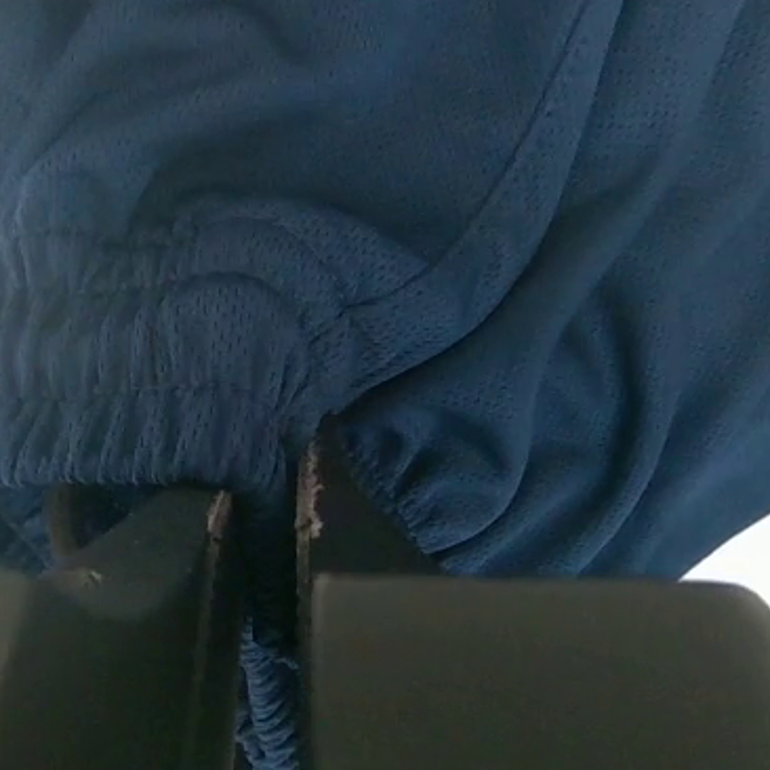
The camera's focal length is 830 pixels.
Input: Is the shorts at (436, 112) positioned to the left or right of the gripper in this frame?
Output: Right
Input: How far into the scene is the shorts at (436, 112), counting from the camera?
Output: 15.0cm
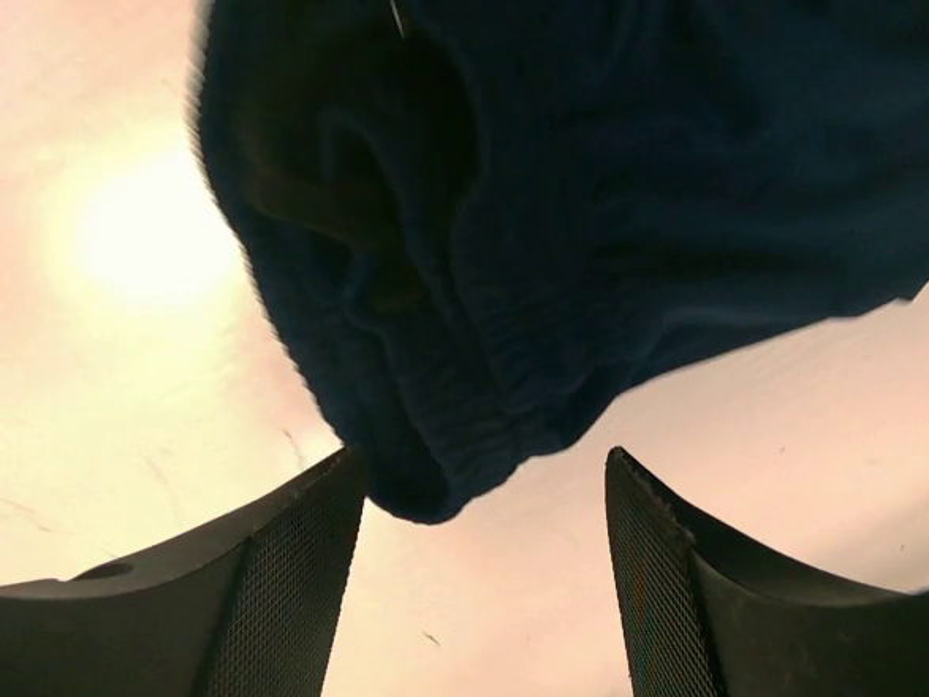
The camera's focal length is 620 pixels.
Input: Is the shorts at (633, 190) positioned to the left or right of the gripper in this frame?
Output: Right
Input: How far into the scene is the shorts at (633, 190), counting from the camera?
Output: 19.1cm
